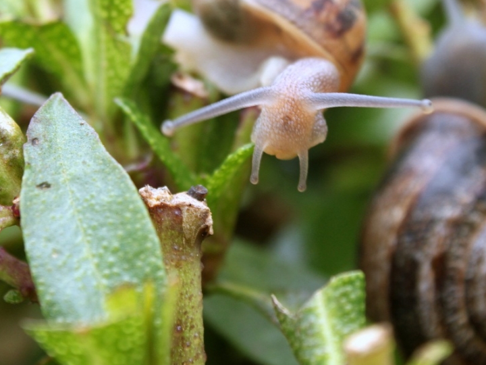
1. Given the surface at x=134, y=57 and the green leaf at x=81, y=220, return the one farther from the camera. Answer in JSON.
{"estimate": "surface at x=134, y=57"}
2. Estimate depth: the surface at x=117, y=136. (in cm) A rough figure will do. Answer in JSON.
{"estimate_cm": 15}
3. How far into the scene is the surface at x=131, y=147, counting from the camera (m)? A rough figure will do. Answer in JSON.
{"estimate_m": 0.15}
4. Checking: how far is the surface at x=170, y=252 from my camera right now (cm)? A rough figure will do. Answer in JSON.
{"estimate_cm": 12}
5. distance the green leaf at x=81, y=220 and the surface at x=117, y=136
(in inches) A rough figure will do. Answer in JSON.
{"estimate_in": 1}
